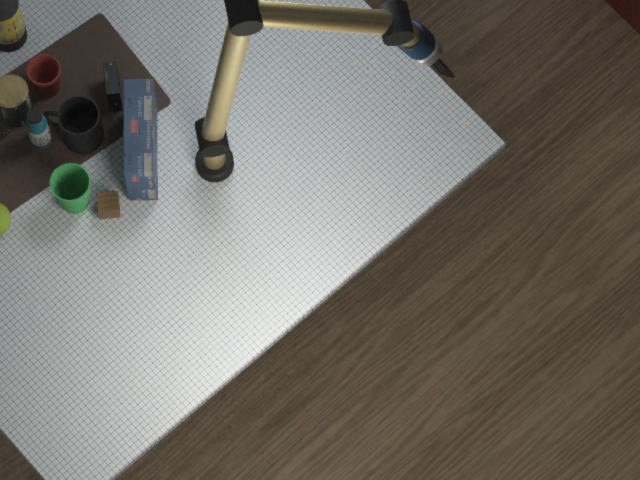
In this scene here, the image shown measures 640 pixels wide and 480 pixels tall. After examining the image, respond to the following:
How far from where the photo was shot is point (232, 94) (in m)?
4.235

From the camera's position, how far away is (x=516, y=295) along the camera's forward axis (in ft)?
17.709

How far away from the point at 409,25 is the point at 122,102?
80.3 centimetres

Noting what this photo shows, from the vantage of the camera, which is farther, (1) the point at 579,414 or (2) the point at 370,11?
(1) the point at 579,414

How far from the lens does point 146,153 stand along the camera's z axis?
4440 mm

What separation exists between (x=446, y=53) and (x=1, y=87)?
57.10 inches

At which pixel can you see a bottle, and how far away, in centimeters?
[38,129], 452.2 centimeters

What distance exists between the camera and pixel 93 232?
4.555m

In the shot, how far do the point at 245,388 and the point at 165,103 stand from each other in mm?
932

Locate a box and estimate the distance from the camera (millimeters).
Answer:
(112,86), 4561 millimeters

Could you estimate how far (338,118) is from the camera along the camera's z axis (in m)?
4.643

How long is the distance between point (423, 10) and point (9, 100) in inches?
57.58

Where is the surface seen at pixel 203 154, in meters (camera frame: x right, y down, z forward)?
(-0.232, -0.170, 4.452)

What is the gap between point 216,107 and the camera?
14.047ft

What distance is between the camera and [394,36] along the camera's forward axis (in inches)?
161.27

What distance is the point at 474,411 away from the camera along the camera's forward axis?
529.9cm

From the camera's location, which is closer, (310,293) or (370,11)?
(370,11)

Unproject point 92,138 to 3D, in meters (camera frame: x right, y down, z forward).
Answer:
(-0.462, -0.206, 4.551)
